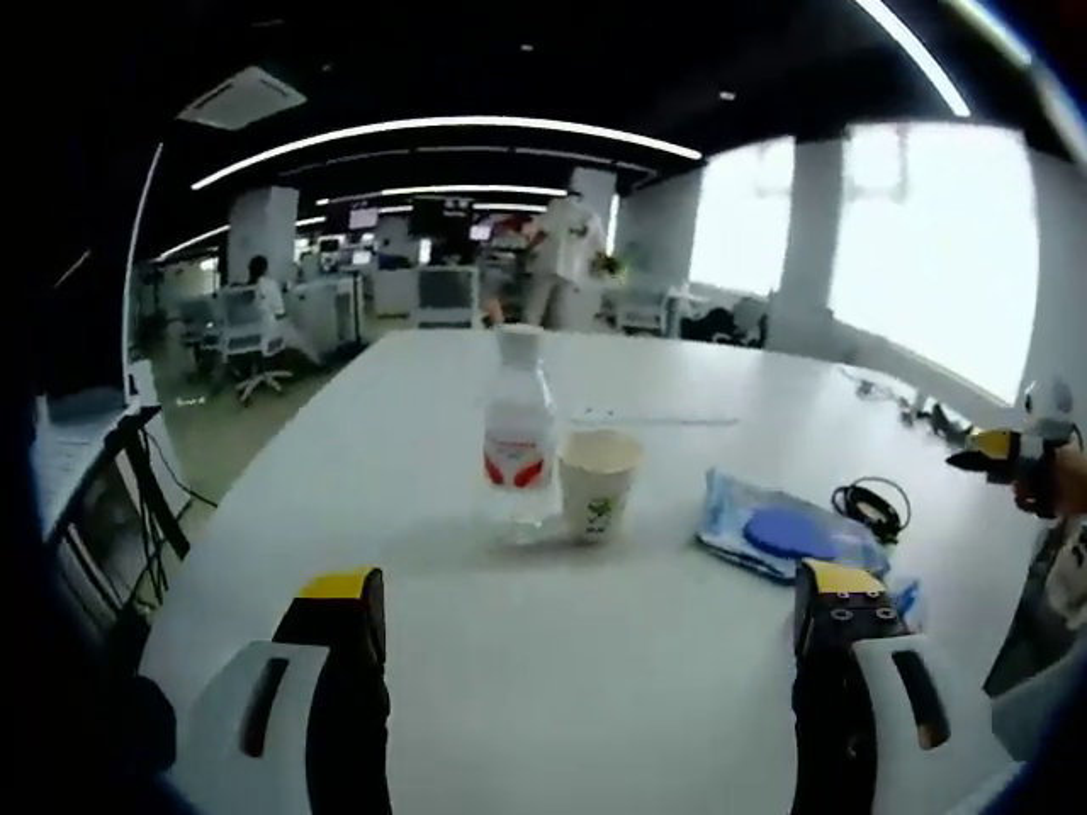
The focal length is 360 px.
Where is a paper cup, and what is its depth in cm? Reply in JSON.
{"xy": [598, 483], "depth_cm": 27.2}
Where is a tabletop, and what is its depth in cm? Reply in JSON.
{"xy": [374, 493], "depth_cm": 32.3}
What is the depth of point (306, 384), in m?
2.390
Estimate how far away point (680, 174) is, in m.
4.275
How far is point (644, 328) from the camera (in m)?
3.360
